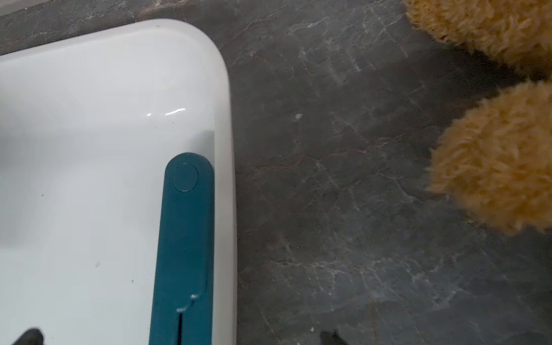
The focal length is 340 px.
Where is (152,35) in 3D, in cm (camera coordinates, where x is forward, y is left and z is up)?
(17.4, 6.8, 7.1)

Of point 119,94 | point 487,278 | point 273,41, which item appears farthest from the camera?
point 273,41

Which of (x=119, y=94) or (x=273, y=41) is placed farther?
(x=273, y=41)

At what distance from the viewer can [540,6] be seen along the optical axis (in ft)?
0.553

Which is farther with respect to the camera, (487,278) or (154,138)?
(154,138)

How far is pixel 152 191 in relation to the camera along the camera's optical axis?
0.723ft

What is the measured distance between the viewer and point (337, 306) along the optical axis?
19.8 centimetres

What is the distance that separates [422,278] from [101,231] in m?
0.191

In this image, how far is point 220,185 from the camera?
0.475 ft

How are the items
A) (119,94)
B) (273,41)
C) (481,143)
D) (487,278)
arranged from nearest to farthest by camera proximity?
(481,143) → (487,278) → (119,94) → (273,41)

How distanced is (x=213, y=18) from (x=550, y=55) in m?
0.195

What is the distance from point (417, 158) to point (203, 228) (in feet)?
0.406

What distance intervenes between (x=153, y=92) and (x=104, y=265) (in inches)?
4.53

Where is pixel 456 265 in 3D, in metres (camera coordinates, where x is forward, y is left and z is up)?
(0.199, -0.083, -0.041)

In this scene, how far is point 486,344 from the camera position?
0.620ft

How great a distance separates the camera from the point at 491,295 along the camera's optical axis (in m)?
0.194

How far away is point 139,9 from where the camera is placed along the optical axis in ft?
0.912

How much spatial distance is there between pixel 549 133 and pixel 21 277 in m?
0.293

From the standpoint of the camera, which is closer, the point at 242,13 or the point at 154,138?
the point at 154,138

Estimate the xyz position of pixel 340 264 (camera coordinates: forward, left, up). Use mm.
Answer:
(204, -31, -46)

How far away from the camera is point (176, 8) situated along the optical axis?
27.1 cm

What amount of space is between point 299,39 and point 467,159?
0.465 ft

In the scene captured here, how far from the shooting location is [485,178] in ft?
0.453
